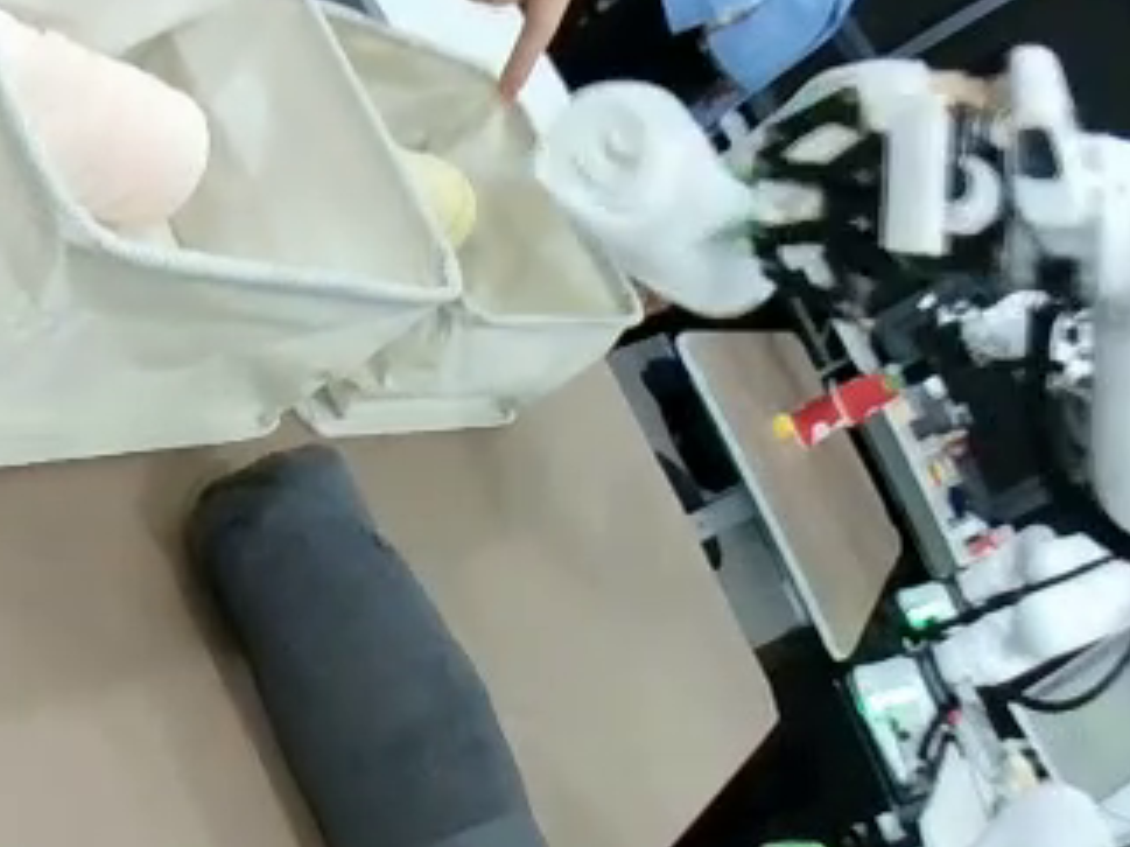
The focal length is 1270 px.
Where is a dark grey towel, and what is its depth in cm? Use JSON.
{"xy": [376, 705], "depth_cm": 50.6}
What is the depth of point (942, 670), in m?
2.146
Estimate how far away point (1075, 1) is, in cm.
348.7
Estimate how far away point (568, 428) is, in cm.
100.6
